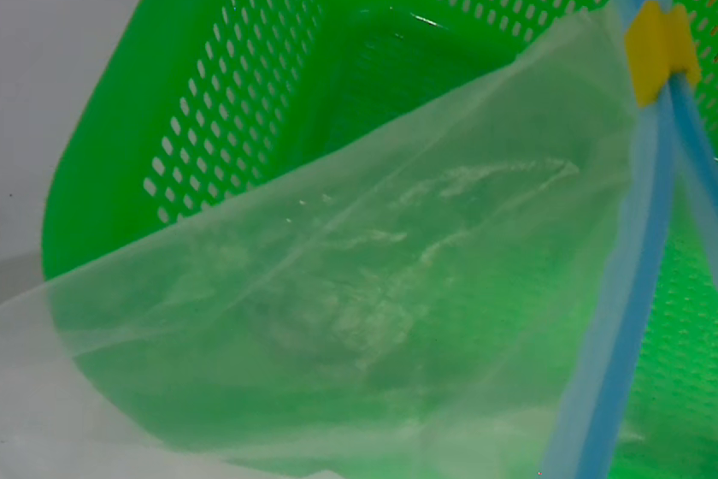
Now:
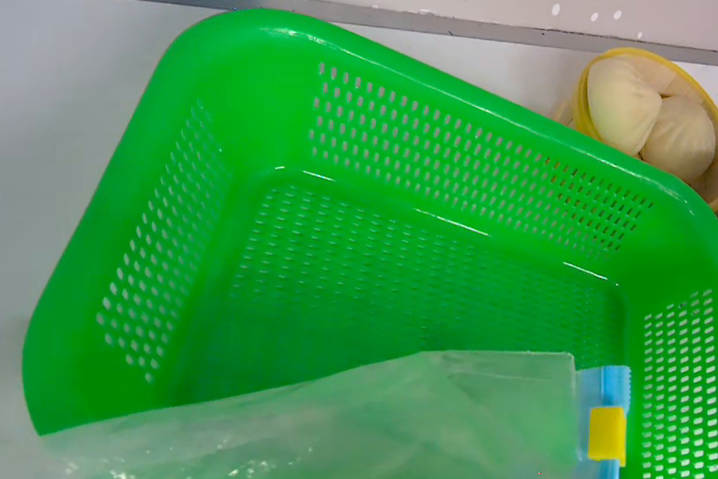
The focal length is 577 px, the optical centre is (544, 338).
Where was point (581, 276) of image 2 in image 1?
out of view
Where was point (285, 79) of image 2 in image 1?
out of view
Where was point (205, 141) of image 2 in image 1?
out of view
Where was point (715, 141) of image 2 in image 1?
out of view
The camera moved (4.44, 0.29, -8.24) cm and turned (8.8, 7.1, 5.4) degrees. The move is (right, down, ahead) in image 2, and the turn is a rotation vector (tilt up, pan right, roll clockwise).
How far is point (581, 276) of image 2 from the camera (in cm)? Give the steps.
In image 1: out of view, so can't triangulate
Depth by eye: about 48.3 cm
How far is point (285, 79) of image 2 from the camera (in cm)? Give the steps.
In image 1: out of view, so can't triangulate
Depth by eye: about 34.9 cm
